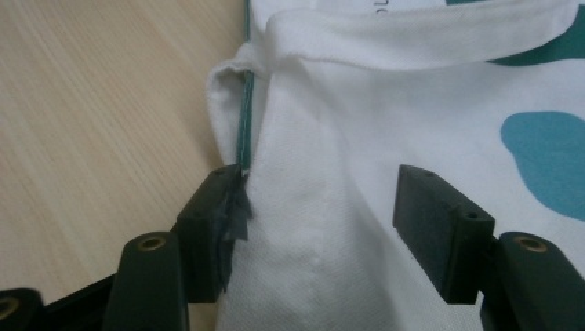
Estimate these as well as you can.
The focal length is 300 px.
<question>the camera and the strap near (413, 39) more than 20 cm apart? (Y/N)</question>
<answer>N</answer>
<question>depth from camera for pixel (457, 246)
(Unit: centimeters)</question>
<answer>7.0</answer>
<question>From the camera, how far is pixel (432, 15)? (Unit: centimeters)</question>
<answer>14.8</answer>
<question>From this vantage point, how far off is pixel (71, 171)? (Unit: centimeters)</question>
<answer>12.1</answer>
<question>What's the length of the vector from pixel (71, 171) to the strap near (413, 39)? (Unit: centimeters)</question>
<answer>16.8</answer>
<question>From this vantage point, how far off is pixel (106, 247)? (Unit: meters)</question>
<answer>0.112</answer>
